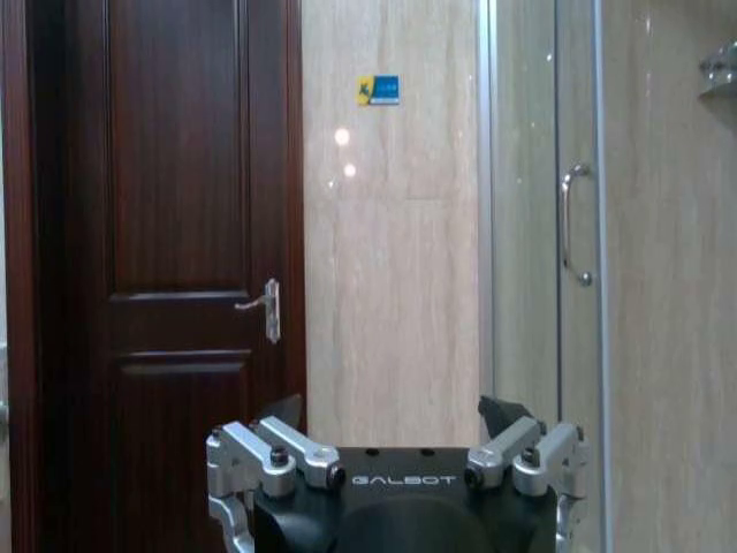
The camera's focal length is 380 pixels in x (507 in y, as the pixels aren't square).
i need the depth for the point at (228, 489)
Report lengths in centimetres.
14.9 cm, roughly.
Along the viewing direction, how far away is the point at (29, 205) in centimetres?
Approximately 103.3 cm.
What's the distance from my viewpoint to the point at (592, 201) in centimetres?
The depth is 62.9 cm.
Compute the depth of the point at (673, 252) in camera coordinates. Report lengths in centimetres.
107.1 cm.
Distance of the point at (279, 342) relative to the point at (244, 300) in centimetres?
Estimated: 14.5 cm.
Find the depth of the point at (232, 218). Report lengths in centimetres.
The depth is 115.2 cm.
Estimate how far from the lens the point at (279, 342) is. Report lengths in centimetres.
The point at (279, 342) sits about 114.8 cm away.
